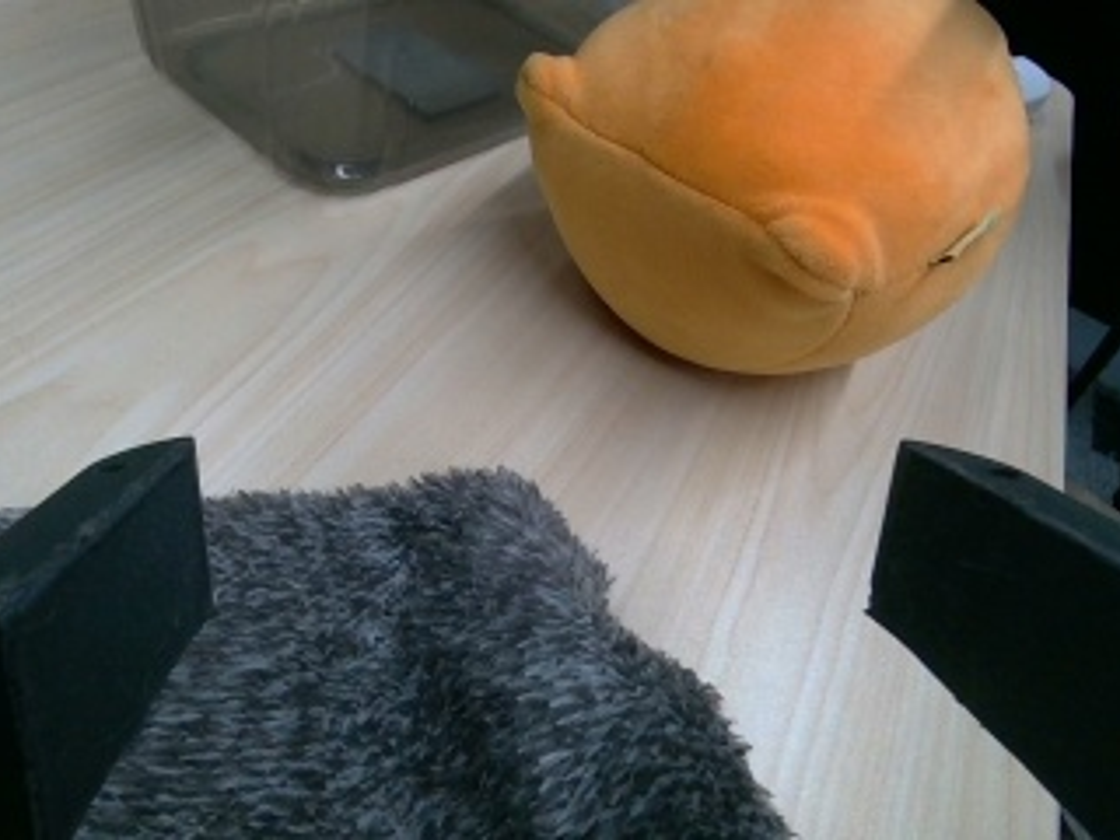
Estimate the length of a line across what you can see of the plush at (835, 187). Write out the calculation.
True span ≈ 12.3 cm
Edge pixels: (544, 187), (1023, 187)
Apparent span = 1023 - 544 = 479 px
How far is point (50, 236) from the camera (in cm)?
22.9
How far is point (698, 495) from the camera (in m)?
0.21
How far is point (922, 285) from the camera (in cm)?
18.9
